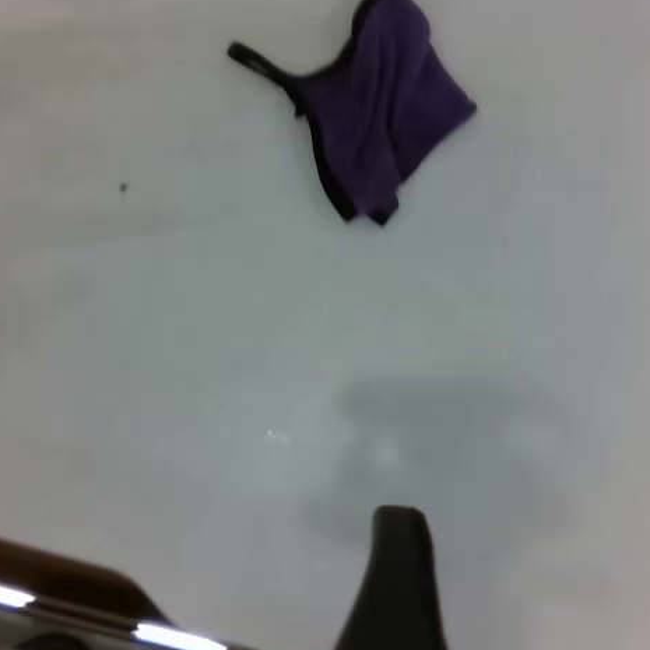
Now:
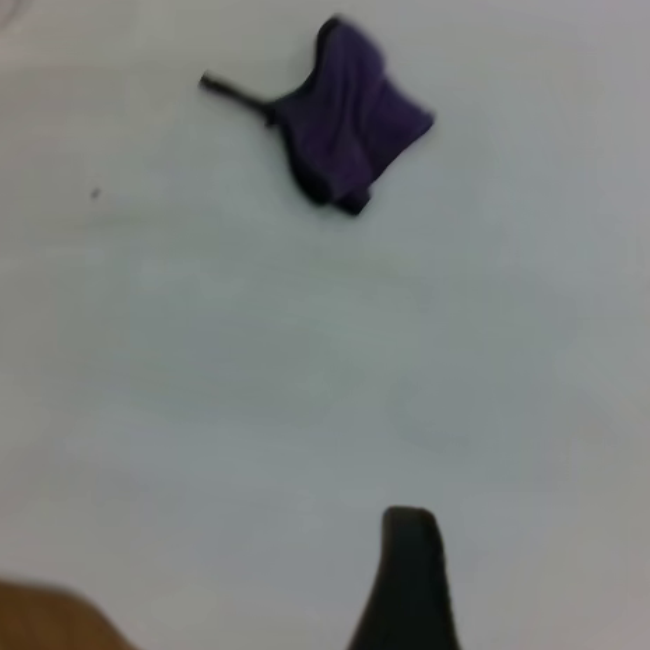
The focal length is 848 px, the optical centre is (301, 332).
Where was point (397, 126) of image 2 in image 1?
[434, 116]
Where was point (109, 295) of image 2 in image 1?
[141, 309]
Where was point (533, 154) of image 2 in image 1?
[574, 151]
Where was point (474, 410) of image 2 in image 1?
[473, 440]
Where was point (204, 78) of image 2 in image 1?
[233, 49]
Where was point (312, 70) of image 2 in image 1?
[348, 41]
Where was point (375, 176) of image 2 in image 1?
[404, 178]
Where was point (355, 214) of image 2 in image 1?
[382, 223]
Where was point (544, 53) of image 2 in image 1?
[609, 14]
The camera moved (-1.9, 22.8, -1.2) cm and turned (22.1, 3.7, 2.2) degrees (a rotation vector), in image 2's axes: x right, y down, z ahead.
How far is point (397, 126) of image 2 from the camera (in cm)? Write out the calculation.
In image 1: (434, 116)
Lens distortion: small
Corrected for the turn = (434, 116) rotated by (-22.1, -3.7, -2.2) degrees = (373, 445)
Parallax in y = 445 − 126 = 319 px
Pixels from centre = 445 − 332 = 113 px
Depth = (focal length × move down − pixels from centre × move ahead) / parallax = (848 × 22.8 − 113 × (-1.2)) / 319 = (19334.4 − (-135.6)) / 319 = 19470 / 319 = 61.0 cm
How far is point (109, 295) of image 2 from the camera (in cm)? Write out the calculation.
In image 1: (141, 309)
Lens distortion: small
Corrected for the turn = (141, 309) rotated by (-22.1, -3.7, -2.2) degrees = (75, 660)
Parallax in y = 660 − 295 = 365 px
Pixels from centre = 660 − 332 = 328 px
Depth = (focal length × move down − pixels from centre × move ahead) / parallax = (848 × 22.8 − 328 × (-1.2)) / 365 = (19334.4 − (-393.6)) / 365 = 19728 / 365 = 54.0 cm
